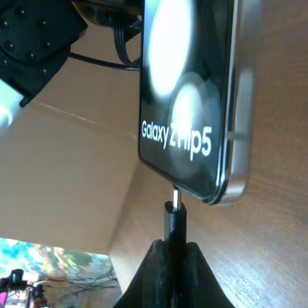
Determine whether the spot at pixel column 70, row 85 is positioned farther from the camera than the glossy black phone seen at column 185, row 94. Yes
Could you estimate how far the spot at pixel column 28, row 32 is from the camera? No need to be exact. Approximately 20 cm
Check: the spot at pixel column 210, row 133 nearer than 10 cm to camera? Yes
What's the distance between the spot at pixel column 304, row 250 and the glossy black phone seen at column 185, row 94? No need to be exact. Approximately 30 cm
